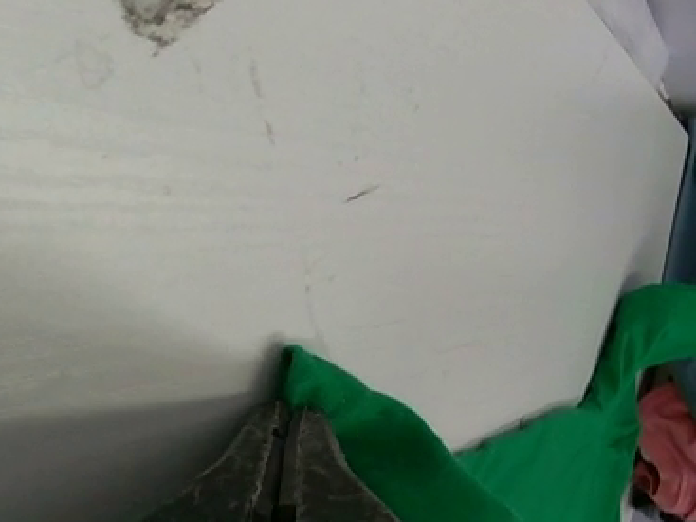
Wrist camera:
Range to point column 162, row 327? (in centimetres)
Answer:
12 cm
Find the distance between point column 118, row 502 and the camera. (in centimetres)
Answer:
12 cm
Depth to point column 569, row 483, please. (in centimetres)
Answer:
42 cm
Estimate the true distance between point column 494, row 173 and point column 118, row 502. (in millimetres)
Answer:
160 mm
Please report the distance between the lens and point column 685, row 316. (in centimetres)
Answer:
49 cm
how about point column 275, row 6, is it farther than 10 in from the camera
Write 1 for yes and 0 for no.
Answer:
0
